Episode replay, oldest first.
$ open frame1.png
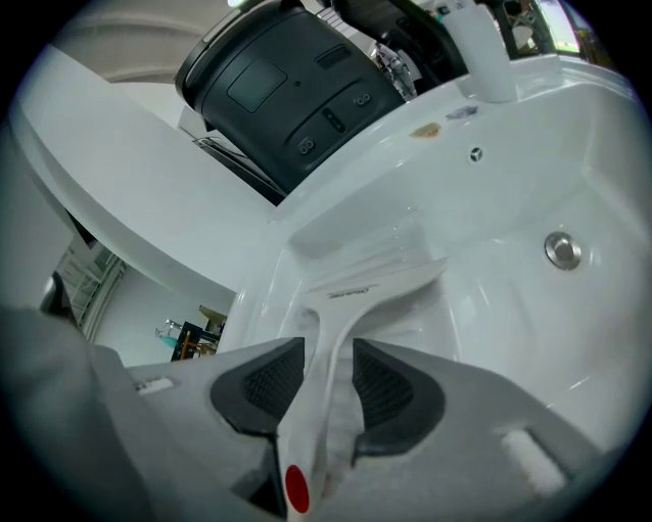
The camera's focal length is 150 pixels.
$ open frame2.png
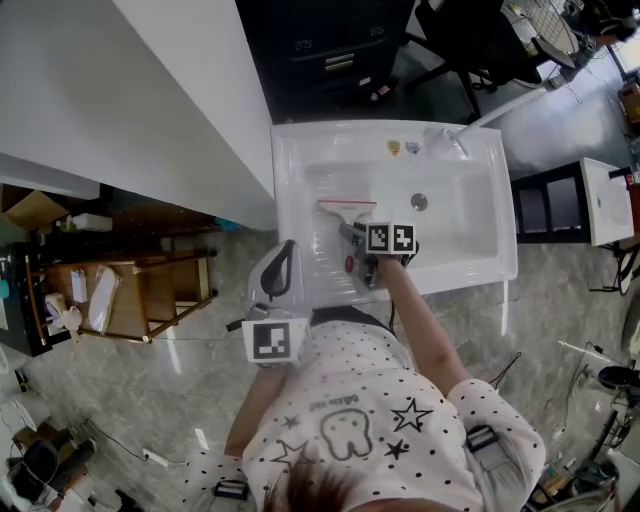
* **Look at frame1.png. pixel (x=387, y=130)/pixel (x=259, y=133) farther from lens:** pixel (x=259, y=133)
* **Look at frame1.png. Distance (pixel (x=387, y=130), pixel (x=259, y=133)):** 0.412 metres
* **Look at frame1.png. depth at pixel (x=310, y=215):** 0.226 metres
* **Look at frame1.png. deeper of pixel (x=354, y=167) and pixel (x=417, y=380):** pixel (x=354, y=167)
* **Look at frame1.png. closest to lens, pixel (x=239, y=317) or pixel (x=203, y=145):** pixel (x=239, y=317)
